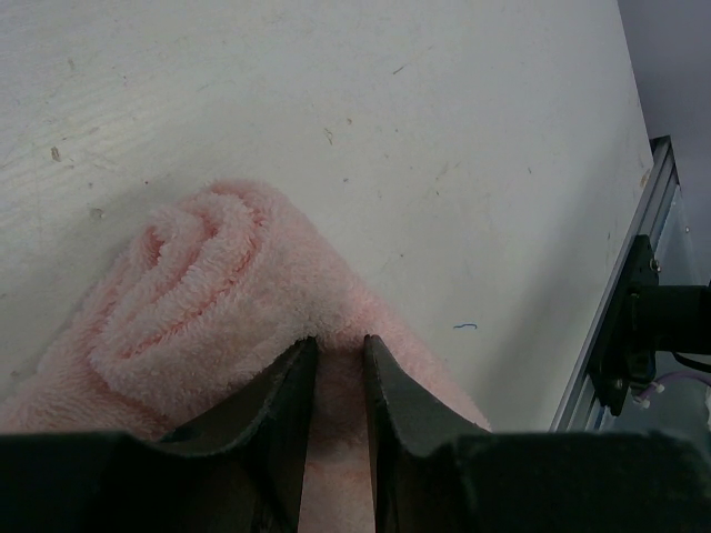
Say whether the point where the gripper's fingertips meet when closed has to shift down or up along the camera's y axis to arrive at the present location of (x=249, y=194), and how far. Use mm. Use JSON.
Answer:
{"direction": "up", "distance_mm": 48}

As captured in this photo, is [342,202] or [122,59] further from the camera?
[342,202]

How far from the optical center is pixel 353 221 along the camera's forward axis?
19.5cm

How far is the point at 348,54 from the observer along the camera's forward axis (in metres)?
0.196

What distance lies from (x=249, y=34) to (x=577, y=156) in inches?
12.26

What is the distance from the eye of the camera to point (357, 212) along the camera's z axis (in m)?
0.197

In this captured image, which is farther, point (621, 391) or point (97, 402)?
point (621, 391)

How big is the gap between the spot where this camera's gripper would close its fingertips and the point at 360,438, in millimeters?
37

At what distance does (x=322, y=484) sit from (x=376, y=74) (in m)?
0.181

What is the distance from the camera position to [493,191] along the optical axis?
0.912 feet

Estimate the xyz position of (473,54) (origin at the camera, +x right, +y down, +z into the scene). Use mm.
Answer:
(69, -134, 268)

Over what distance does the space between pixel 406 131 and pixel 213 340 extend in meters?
0.151

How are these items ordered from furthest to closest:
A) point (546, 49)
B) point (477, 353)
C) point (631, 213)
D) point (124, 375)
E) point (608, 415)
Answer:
point (631, 213) → point (608, 415) → point (546, 49) → point (477, 353) → point (124, 375)

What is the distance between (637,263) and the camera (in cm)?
43.8

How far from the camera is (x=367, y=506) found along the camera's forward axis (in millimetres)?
164

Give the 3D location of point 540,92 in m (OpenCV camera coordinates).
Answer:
(0.136, -0.136, 0.329)

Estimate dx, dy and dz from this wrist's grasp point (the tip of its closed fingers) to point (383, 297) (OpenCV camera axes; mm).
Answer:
(18, -12, 58)

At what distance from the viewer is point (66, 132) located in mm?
122

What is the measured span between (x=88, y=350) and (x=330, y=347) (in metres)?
0.069

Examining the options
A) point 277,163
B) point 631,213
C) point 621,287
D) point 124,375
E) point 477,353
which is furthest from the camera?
point 631,213

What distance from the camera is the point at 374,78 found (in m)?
0.208

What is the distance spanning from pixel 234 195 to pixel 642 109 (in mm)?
623

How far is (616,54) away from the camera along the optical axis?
17.97 inches

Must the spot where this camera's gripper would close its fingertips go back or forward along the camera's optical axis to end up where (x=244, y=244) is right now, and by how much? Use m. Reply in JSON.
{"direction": "back", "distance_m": 0.025}

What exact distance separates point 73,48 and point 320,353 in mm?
117

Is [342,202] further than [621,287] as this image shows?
No

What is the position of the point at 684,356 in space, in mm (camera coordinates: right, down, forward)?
(306, 83, 407)
